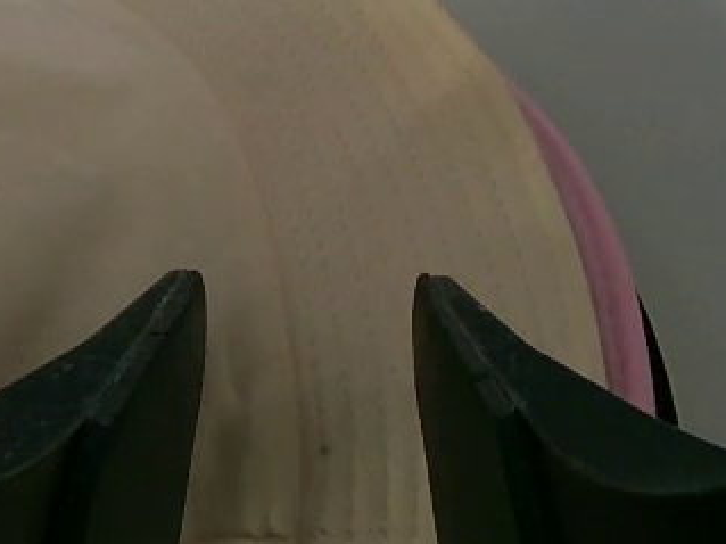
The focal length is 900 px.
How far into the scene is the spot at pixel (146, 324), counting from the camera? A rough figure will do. 5 in
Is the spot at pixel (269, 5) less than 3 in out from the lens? No
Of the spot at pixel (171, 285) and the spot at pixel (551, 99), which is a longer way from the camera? The spot at pixel (551, 99)
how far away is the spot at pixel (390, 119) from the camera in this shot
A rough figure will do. 7 in
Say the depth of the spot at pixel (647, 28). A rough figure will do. 10 in
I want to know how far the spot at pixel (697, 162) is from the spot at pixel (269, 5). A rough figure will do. 5 in
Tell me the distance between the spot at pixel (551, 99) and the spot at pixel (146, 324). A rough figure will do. 8 in
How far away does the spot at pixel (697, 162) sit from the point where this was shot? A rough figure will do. 10 in
